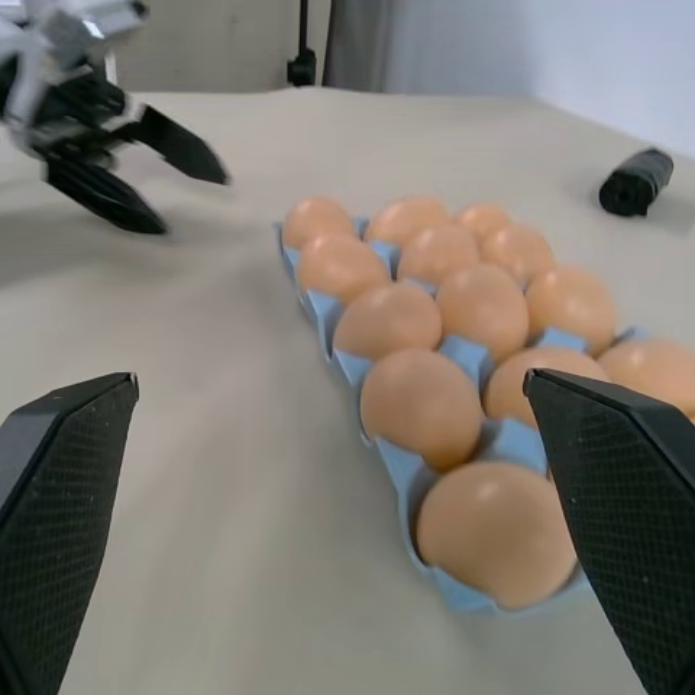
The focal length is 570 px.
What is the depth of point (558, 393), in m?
0.09
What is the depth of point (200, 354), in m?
0.27
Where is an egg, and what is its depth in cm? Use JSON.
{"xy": [420, 404], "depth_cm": 20.0}
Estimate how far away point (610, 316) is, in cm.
26.2
